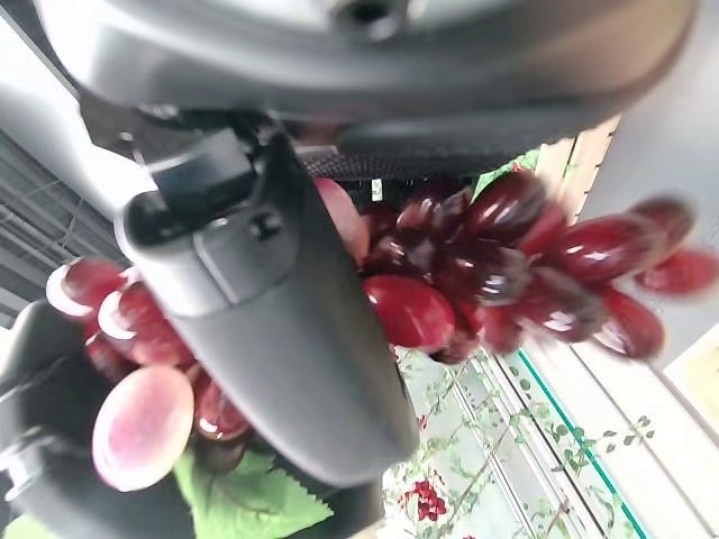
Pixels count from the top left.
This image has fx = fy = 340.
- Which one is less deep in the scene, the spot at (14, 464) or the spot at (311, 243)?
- The spot at (311, 243).
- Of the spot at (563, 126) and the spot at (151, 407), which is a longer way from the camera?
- The spot at (151, 407).
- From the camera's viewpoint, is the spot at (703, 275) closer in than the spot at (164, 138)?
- No.
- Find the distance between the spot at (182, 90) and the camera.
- Approx. 5.0 cm.
